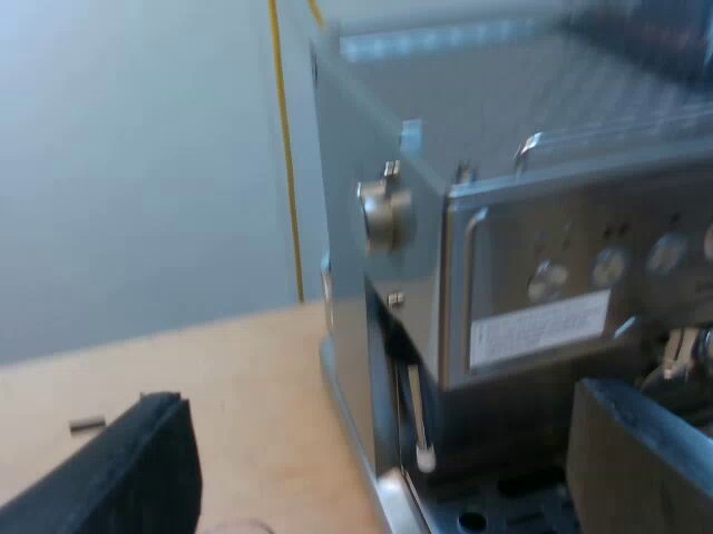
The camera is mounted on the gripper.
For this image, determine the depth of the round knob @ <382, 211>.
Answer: That's 335 mm.
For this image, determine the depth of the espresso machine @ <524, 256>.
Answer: That's 285 mm.
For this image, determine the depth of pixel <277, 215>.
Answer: That's 1179 mm.
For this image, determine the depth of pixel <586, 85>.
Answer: That's 350 mm.
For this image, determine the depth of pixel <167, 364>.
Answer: That's 693 mm.
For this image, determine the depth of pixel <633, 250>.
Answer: That's 302 mm.
